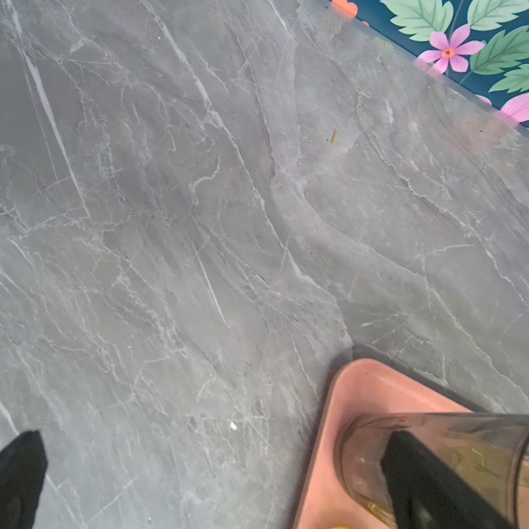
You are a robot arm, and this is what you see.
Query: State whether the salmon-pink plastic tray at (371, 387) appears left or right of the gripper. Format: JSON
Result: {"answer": "right"}
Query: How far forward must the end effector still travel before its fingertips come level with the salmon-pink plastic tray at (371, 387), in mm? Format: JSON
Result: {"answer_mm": 149}
